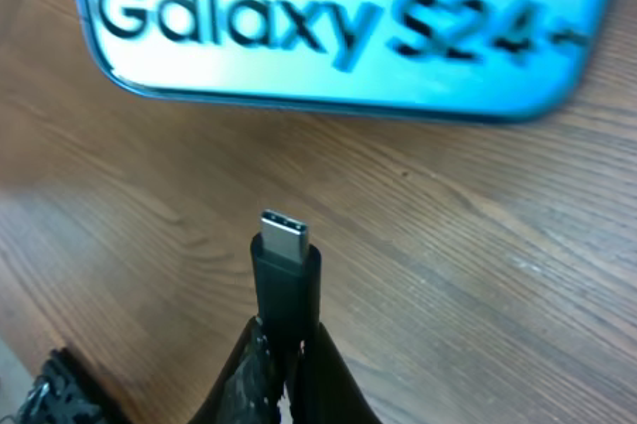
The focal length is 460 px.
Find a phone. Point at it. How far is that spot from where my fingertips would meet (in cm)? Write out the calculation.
Where the fingertips would meet: at (297, 343), depth: about 9.5 cm
Phone: at (425, 20), depth: about 6.5 cm
Forward = object depth - fingertip depth = 6.5 - 9.5 = -3.0 cm
Right of the fingertips: about 1.8 cm
Down from the fingertips: about -5.7 cm
Distance = sqrt(forward^2 + right^2 + down^2) = sqrt((-3.0)^2 + 1.8^2 + (-5.7)^2) = 6.7 cm
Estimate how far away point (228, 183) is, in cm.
47.3
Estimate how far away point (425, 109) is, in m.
0.072
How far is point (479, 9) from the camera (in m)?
0.063
